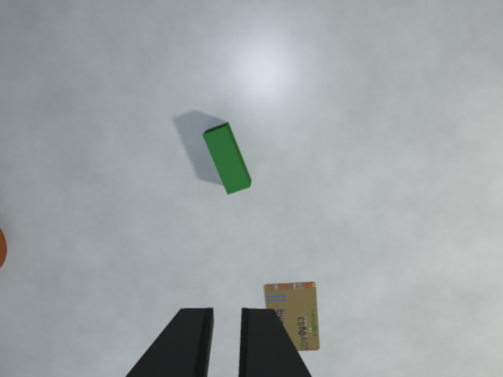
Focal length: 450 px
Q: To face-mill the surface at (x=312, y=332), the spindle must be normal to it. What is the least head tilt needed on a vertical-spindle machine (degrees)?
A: 0
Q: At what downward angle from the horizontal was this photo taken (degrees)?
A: 70
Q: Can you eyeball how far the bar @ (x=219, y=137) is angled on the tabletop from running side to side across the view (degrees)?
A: 69
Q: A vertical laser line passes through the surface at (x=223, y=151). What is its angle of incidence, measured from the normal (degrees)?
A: 0
